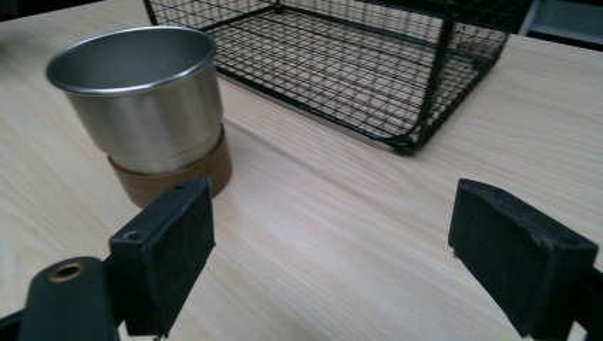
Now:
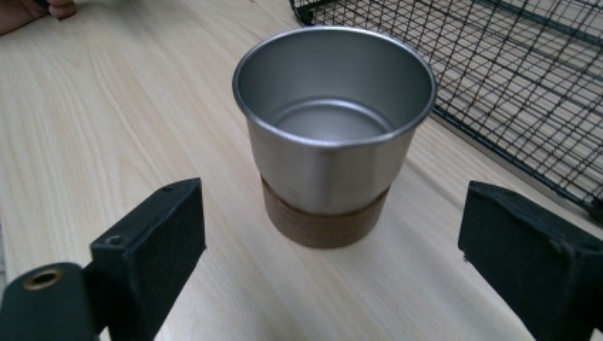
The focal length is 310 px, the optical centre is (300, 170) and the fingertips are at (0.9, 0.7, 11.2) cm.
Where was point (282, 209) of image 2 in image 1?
[133, 180]
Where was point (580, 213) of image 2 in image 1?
[387, 149]
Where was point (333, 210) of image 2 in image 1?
[174, 164]
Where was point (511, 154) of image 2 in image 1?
[339, 118]
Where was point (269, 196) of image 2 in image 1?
[119, 173]
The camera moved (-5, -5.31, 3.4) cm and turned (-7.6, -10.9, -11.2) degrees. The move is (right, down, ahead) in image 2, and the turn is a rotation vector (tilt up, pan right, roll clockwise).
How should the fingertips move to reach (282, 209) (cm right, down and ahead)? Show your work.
In image 1: (133, 180)
Lens distortion: small
Without the rotation = (133, 180) rotated by (7.6, 10.9, 11.2) degrees = (206, 115)
Shift in y = 115 - 209 = -94 px
Pixels from centre = 115 - 170 = -55 px
Depth = (focal length · move down - pixels from centre · move ahead) / shift = (310 · (-5.31) - (-55) · 3.4) / (-94) = (-1646.1 - (-187)) / (-94) = -1459.1 / (-94) = 15.5 cm
Right of the camera = (x - centre x) · depth / focal length = (282 - 300) · 15.5 / 310 = -0.9 cm
Down from the camera = (y - centre y) · depth / focal length = (209 - 170) · 15.5 / 310 = 1.9 cm
From the fingertips = (right, down, depth) - fingertips = (-0.9, 1.9, 15.5) - (0.9, 0.7, 11.2) = (-1.8, 1.2, 4.3) cm
Between the fingers? no
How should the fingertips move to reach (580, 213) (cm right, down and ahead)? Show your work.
In image 1: (387, 149)
Lens distortion: small
Without the rotation = (387, 149) rotated by (7.6, 10.9, 11.2) degrees = (464, 129)
Shift in x = 464 - 580 = -116 px
Pixels from centre = 464 - 300 = 164 px
Depth = (focal length · move right - pixels from centre · move ahead) / shift = (310 · (-5) - 164 · 3.4) / (-116) = (-1550 - 557.6) / (-116) = -2107.6 / (-116) = 18.2 cm
Right of the camera ≈ 16.6 cm
Down from the camera ≈ 2.6 cm
From the fingertips = (right, down, depth) - fingertips = (16.6, 2.6, 18.2) - (0.9, 0.7, 11.2) = (15.7, 1.9, 7.0) cm
Between the fingers? no
